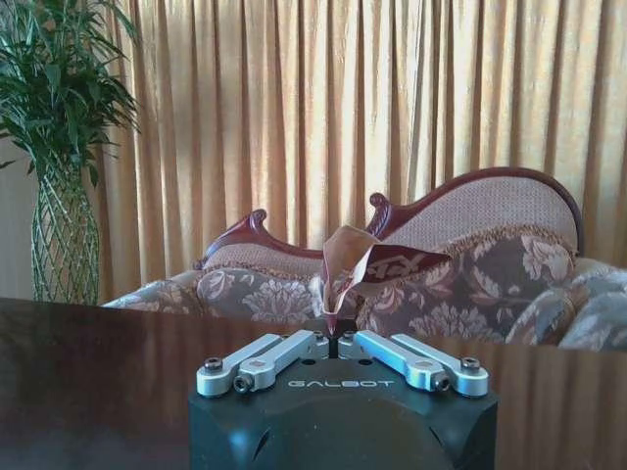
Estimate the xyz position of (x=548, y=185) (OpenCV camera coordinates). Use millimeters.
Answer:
(947, -207, 1510)

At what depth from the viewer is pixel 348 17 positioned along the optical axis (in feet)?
6.966

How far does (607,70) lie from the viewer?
188.8 cm

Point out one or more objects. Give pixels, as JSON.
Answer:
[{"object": "wrapper", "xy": [353, 269]}]

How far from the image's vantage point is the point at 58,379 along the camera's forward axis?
0.421m

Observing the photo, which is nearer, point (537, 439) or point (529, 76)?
point (537, 439)

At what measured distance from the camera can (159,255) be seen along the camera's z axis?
259.8 cm

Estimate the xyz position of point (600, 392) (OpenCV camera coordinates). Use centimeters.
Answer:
(29.2, 15.6, 38.2)

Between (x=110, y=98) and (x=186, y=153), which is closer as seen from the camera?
(x=110, y=98)

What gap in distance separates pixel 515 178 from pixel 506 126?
2.136ft

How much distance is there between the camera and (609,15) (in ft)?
6.107

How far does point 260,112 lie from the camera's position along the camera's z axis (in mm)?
2315

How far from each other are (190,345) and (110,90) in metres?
1.844

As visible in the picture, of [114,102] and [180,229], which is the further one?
[180,229]

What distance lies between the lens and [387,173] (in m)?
2.148

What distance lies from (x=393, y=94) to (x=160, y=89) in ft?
4.793

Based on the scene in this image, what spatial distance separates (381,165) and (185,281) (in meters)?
1.212

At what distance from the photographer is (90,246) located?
2.011 meters
